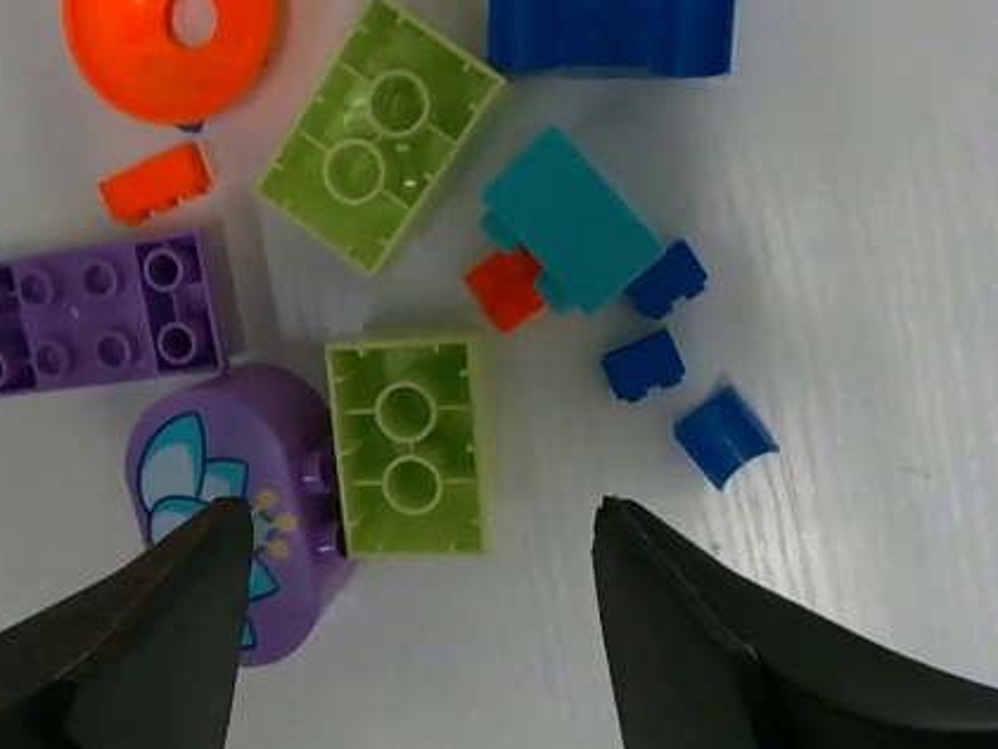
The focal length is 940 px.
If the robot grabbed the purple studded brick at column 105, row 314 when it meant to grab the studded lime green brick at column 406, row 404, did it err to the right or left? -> left
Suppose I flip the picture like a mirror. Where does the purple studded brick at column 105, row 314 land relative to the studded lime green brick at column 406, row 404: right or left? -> right
